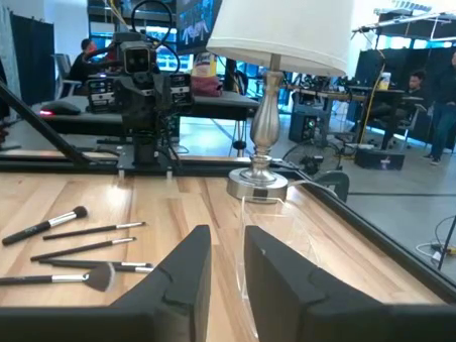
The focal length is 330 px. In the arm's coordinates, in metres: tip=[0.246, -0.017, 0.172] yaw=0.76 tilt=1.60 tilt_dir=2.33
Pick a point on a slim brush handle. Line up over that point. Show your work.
Slim brush handle: at (23, 280)
Spot straight below the gripper: below the picture
Gap right in the picture: about -0.195 m
Gap up in the picture: about 0.217 m
Picture right, in the arm's axes = (cos(yaw), sin(yaw)) = (cos(0.76), sin(0.76)) = (0.725, 0.689)
Picture up, in the arm's axes = (-sin(yaw), cos(yaw)) = (-0.689, 0.725)
Move = gap right * picture right + gap up * picture up = -0.195 * (0.725, 0.689) + 0.217 * (-0.689, 0.725) = (-0.291, 0.023) m
Goal = tip + move = (0.246, -0.017) + (-0.291, 0.023) = (-0.045, 0.006) m
Length of the move = sqrt((-0.291)^2 + 0.023^2) = 0.292 m
Lined up already (within 0.02 m)? 0.292 >= 0.02, so no
